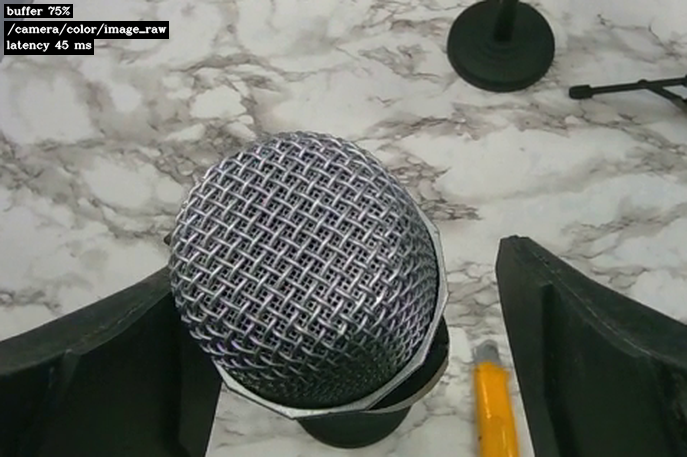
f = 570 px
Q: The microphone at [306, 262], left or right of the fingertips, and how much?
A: Looks like 1.0 cm to the left.
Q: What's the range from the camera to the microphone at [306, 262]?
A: Around 10.9 cm.
